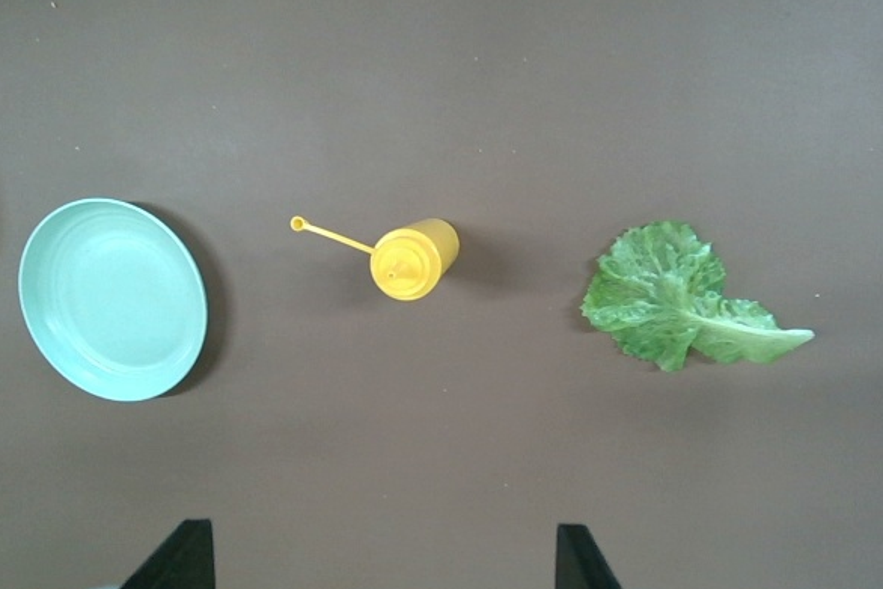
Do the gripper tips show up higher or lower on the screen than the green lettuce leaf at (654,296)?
In the camera image, the gripper tips appear lower than the green lettuce leaf at (654,296).
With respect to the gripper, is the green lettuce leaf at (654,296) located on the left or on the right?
The answer is right.
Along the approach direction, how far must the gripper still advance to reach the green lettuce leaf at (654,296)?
Looks like 32.5 cm.
